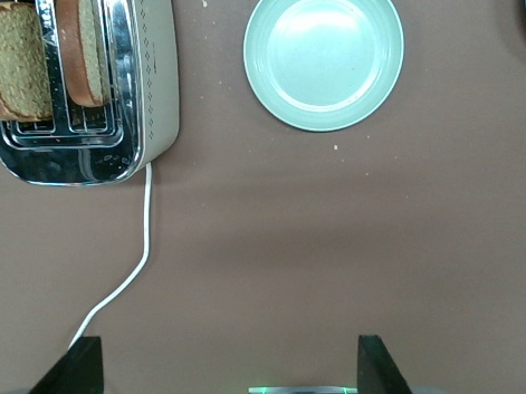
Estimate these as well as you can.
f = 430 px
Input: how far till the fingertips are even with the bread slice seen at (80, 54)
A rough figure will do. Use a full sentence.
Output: Measured along the approach axis, the fingertips are short of the bread slice seen at (80, 54) by 204 mm.
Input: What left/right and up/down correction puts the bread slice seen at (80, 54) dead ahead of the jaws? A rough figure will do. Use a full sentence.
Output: The lateral and vertical move bringing the gripper in line with the bread slice seen at (80, 54) is 137 mm to the left and 149 mm up.
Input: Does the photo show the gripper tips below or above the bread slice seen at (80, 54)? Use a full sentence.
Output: The gripper tips appear below the bread slice seen at (80, 54) in the photo.
